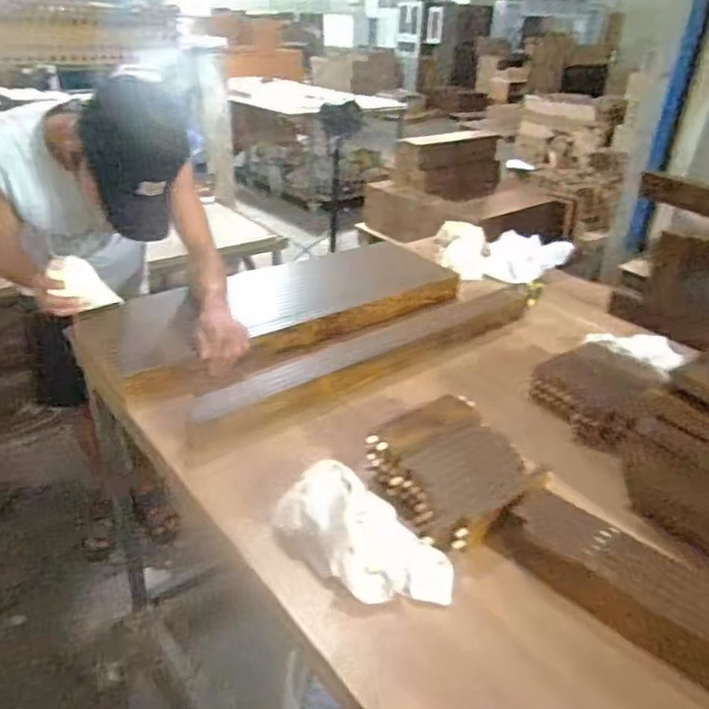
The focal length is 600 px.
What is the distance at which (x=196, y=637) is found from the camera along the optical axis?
165.2 centimetres

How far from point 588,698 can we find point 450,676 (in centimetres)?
14.4

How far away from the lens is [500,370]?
1.204m

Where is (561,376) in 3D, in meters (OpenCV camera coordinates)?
(0.385, 0.041, 1.107)

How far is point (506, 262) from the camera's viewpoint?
1651mm

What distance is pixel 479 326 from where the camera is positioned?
129.1 cm

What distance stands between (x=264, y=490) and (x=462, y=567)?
0.329 metres

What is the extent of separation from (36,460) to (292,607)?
1705mm

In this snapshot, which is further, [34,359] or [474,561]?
[34,359]

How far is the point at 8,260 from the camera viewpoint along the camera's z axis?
132.9 centimetres

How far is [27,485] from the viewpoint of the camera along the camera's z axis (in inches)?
80.93

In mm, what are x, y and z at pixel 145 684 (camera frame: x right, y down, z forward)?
(-533, 841, 1523)

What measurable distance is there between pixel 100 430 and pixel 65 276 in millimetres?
444

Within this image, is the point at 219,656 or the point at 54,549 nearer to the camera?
the point at 219,656

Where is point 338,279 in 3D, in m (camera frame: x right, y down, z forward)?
(-0.061, -0.285, 2.271)

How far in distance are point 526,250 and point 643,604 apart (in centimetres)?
115.1

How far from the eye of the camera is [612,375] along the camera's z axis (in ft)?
3.667

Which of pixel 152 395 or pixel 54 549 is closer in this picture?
pixel 152 395

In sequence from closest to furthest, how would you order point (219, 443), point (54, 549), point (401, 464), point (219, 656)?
point (401, 464) → point (219, 443) → point (219, 656) → point (54, 549)

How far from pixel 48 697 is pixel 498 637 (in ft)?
4.580

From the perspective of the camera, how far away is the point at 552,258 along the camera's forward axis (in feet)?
5.483

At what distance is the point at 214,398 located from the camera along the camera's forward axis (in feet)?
3.449

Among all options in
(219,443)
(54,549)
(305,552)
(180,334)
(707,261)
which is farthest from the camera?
(54,549)
